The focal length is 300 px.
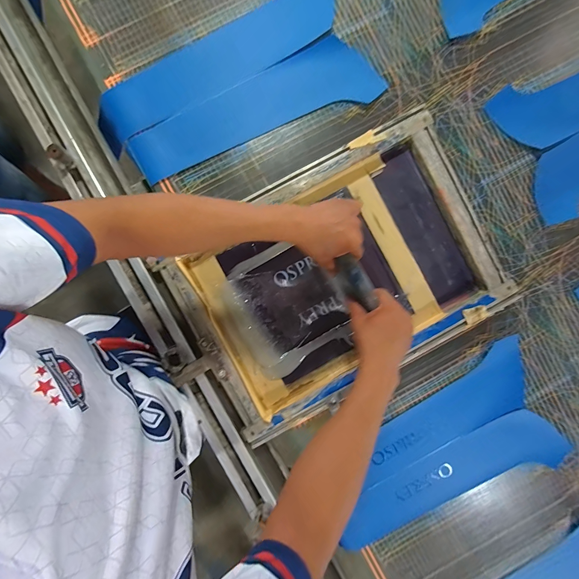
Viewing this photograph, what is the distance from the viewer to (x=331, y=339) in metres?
0.55

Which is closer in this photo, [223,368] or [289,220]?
[289,220]

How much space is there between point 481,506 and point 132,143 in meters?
0.92

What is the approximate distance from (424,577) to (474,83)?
91.3 centimetres

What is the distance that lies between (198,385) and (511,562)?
0.68 meters

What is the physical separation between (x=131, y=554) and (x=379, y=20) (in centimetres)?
78.8

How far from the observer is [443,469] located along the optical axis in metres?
0.56

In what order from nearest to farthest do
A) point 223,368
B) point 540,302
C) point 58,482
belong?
point 58,482 → point 223,368 → point 540,302

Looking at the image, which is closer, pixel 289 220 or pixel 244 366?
pixel 289 220

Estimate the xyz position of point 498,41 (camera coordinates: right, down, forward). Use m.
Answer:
(0.380, -0.449, 0.548)

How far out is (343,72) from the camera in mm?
539

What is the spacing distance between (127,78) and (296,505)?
2.272 ft

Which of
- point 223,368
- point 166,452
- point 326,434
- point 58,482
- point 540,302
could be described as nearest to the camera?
point 58,482

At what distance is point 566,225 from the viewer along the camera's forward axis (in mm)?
568

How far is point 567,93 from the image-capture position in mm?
552

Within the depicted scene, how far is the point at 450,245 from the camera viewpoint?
1.826 feet

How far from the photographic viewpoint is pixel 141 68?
0.53 m

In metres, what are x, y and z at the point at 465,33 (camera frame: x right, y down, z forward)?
(0.316, -0.456, 0.542)

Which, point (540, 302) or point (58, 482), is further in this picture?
point (540, 302)

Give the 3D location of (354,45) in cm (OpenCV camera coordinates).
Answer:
(11.5, -43.0, 53.6)

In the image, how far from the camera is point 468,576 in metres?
0.57

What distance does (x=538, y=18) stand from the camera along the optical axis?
0.55m

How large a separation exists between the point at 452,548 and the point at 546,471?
22.9 centimetres
